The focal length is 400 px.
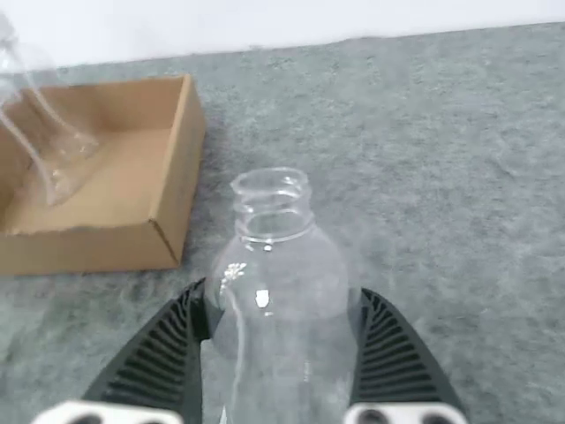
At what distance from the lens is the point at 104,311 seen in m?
0.255

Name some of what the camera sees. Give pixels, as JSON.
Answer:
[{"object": "upright clear bottle", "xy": [275, 256]}]

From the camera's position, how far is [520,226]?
10.86 inches

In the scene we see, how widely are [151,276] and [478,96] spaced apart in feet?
1.081

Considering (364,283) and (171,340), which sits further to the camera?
(364,283)

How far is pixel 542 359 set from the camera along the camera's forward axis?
21.7 centimetres

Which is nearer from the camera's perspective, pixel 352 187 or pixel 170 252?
pixel 170 252

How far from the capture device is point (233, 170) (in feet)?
1.100

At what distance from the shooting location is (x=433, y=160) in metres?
0.325

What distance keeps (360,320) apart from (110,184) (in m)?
0.282

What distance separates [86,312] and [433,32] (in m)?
0.457

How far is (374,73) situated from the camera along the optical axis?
417 millimetres

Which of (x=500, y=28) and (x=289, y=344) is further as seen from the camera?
(x=500, y=28)

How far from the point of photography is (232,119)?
1.255 ft

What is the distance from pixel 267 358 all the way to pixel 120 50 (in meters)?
0.466

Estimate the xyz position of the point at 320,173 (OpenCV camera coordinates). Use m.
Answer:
(0.025, -0.032, 0.324)

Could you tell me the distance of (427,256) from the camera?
0.266 metres

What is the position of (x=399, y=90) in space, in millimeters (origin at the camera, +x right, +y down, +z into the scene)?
(107, -121, 394)
